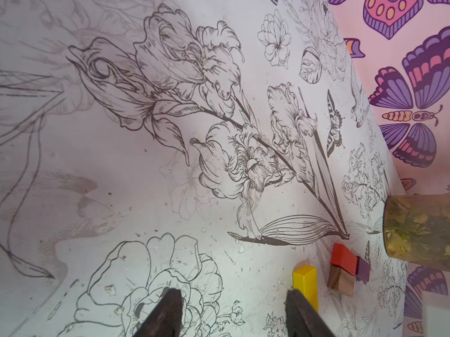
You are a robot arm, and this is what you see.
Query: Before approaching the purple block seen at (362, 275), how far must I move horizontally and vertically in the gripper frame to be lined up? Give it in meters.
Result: 0.217m to the right, then 0.215m down
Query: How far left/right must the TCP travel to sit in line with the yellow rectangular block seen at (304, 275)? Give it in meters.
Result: 0.080m to the right
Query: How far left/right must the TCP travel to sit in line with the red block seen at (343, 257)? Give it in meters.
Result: 0.159m to the right
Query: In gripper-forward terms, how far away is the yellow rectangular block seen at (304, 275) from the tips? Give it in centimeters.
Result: ~11.3cm
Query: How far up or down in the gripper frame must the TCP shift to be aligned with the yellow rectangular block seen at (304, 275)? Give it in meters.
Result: 0.117m down
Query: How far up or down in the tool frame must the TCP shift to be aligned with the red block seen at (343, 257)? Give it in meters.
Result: 0.152m down
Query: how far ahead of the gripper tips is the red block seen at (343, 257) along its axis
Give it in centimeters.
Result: ~17.4cm
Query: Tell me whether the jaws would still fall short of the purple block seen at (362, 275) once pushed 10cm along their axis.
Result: yes
